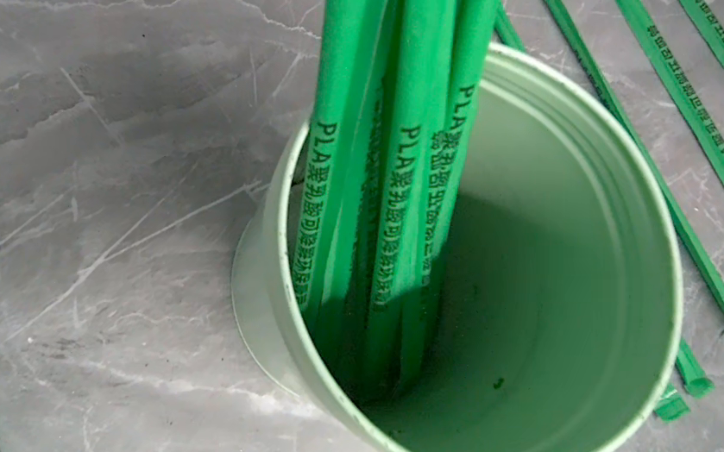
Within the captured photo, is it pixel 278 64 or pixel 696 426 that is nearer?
pixel 278 64

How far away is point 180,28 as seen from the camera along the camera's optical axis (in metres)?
0.295

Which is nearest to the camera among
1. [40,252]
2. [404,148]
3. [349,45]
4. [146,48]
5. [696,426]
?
[349,45]

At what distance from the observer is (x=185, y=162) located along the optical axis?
0.285m

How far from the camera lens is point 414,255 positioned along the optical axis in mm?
189

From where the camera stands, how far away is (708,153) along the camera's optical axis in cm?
36.6

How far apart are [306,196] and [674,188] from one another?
0.899 feet

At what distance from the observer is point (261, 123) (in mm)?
299

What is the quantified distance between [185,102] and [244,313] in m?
0.107

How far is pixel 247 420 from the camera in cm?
27.5

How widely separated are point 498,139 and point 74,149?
7.93 inches

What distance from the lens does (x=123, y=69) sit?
283 millimetres

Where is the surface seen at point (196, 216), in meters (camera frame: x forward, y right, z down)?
(0.282, -0.085, -0.005)

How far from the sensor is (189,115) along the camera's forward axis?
289 millimetres

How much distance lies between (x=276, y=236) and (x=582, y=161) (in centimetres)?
9.5

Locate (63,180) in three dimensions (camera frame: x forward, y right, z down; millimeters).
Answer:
(267, -149, -20)

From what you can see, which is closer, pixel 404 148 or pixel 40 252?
pixel 404 148

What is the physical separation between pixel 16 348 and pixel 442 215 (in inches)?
7.94

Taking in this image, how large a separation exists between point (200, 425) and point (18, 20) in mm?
215

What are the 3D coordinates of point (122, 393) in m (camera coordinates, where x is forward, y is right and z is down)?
(0.261, -0.111, 0.072)

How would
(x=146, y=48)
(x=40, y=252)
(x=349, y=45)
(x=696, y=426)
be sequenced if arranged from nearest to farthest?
(x=349, y=45)
(x=40, y=252)
(x=146, y=48)
(x=696, y=426)

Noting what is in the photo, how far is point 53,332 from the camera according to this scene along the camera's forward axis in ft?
0.840

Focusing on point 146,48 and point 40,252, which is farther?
point 146,48
